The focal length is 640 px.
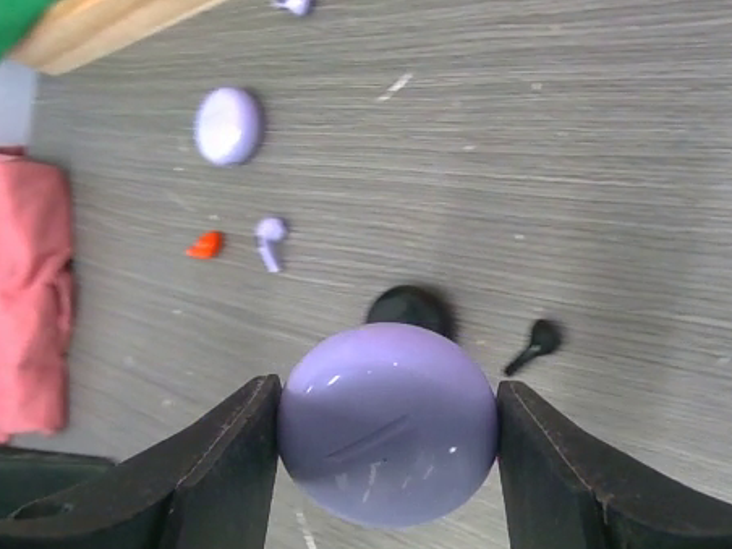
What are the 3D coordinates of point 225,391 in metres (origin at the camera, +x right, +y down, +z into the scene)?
(-0.091, 0.076, 0.414)

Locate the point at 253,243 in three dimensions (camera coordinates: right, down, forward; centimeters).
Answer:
(-7.1, -1.9, 40.9)

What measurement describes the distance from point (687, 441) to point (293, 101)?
11.31 inches

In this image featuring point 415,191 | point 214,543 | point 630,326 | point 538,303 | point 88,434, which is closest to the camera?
point 214,543

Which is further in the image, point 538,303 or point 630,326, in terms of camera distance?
point 538,303

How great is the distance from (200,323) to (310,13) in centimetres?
21.0

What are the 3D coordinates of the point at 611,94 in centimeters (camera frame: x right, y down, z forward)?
(10.6, -7.8, 27.5)

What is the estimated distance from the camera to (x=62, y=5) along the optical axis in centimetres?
48.3

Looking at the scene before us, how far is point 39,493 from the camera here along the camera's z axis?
0.229 m

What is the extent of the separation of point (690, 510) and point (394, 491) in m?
0.070

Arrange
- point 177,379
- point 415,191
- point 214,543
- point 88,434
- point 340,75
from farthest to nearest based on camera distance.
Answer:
point 88,434, point 177,379, point 340,75, point 415,191, point 214,543

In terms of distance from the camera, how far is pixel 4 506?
9.15 inches

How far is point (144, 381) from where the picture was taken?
471 millimetres

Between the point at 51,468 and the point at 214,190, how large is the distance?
246 mm

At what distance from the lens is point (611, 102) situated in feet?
0.901

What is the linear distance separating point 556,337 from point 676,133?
0.097 meters

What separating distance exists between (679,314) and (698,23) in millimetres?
118

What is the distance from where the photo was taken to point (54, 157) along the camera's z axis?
0.581m

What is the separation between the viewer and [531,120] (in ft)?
0.976

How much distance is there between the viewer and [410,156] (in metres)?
0.339

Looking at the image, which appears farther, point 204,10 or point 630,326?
point 204,10

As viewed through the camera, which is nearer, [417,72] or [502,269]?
[502,269]

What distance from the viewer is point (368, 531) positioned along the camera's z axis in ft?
1.094
